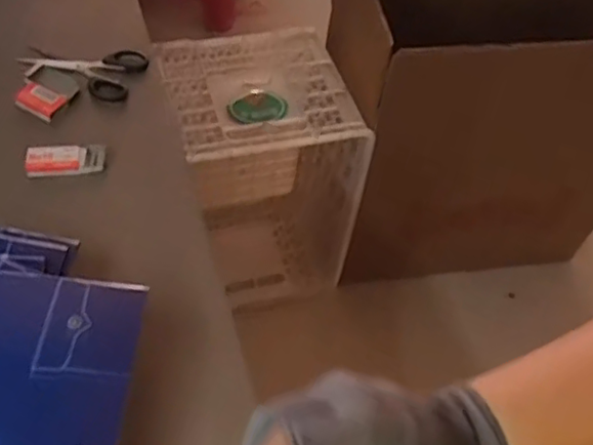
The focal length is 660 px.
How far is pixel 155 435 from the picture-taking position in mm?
536

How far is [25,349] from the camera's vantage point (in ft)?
1.585

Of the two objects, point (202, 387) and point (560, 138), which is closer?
point (202, 387)

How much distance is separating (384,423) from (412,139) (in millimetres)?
879

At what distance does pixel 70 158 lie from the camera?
66.5 cm

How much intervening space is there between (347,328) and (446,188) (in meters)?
0.365

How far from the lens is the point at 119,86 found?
2.454ft

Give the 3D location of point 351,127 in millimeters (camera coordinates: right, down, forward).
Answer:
(93, -160, 1119)

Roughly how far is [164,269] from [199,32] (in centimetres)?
130.3

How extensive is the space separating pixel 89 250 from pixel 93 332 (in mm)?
127

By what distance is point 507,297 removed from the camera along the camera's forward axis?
158.4 centimetres

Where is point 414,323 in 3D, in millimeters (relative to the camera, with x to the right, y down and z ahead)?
(245, 210, 1382)

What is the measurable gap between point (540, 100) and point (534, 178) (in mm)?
173

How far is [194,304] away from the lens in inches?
23.76

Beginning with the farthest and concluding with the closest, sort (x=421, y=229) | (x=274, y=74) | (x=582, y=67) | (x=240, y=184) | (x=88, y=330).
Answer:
(x=240, y=184), (x=421, y=229), (x=274, y=74), (x=582, y=67), (x=88, y=330)

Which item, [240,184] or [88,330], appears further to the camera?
[240,184]

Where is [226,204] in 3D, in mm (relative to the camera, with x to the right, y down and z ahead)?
(-163, -42, 1535)

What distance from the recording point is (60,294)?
0.513 m

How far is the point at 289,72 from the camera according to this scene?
117.8 cm

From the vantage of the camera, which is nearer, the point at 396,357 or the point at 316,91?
the point at 316,91

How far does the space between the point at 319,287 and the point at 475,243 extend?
33.8 centimetres

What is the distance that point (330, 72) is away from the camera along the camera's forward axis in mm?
1196

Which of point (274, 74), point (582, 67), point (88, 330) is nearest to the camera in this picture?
point (88, 330)
